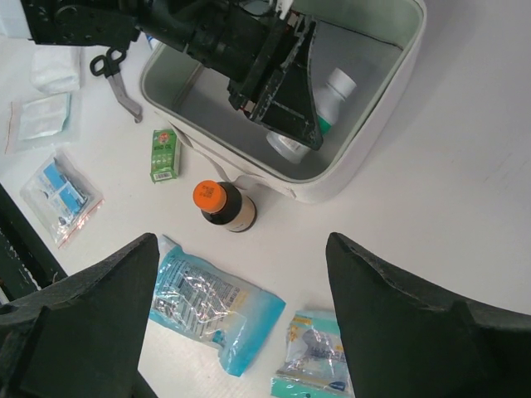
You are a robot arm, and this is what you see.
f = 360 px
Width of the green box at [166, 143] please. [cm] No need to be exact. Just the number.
4
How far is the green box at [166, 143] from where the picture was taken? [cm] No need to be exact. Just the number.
45
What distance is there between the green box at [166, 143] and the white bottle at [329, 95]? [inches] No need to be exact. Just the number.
8
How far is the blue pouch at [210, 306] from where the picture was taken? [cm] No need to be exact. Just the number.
39
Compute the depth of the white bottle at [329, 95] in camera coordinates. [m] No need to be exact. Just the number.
0.37
